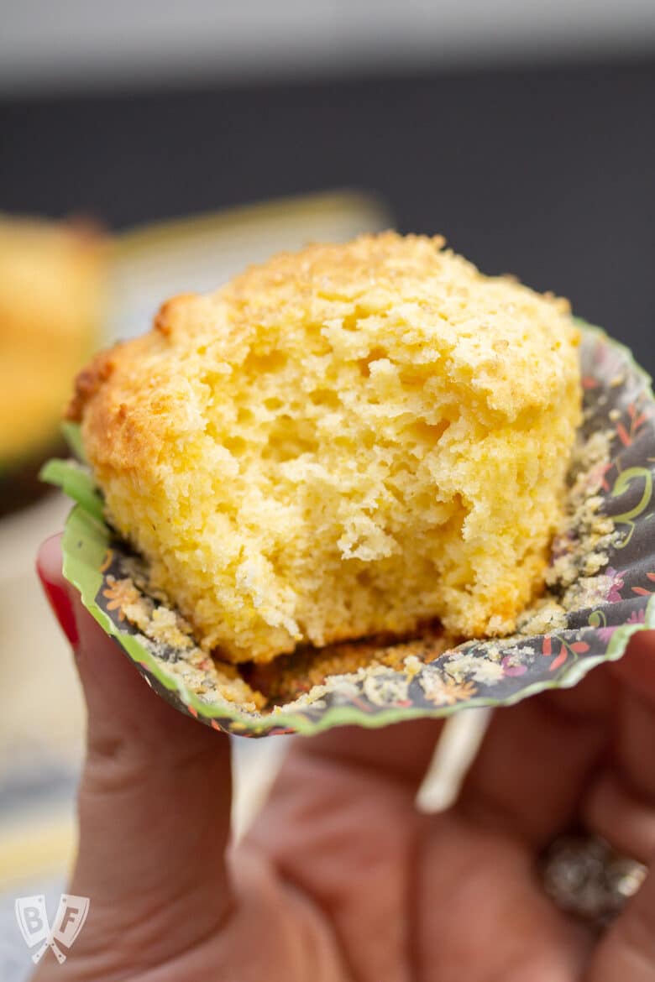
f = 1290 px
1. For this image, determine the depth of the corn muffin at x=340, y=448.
approximately 16.3 cm
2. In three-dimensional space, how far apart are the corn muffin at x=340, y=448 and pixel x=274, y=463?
approximately 0.9 cm
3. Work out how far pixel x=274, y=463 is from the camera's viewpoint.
approximately 16.6 cm
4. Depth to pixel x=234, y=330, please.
approximately 16.5 cm
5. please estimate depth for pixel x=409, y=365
approximately 15.9 cm
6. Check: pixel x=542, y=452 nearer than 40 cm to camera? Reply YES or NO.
YES
